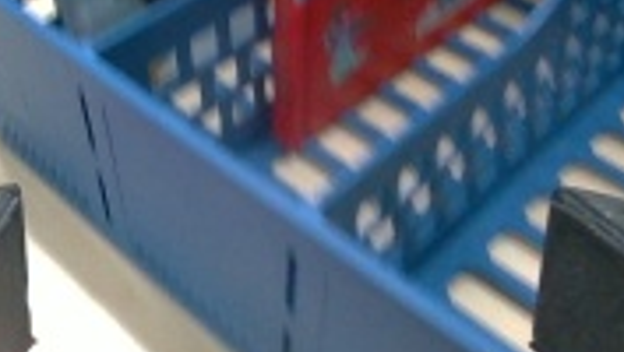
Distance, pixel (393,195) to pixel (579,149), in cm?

~13.3 cm

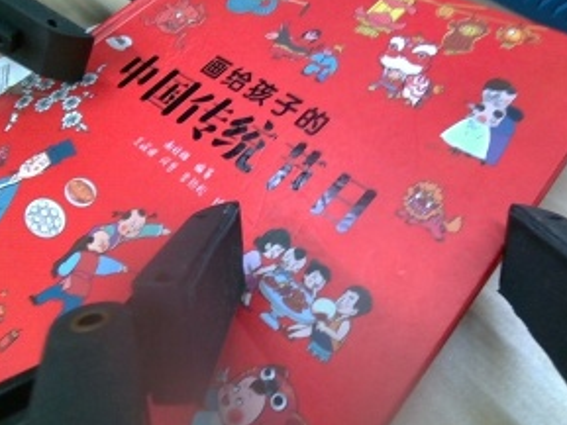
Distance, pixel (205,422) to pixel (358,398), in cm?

~3.0 cm

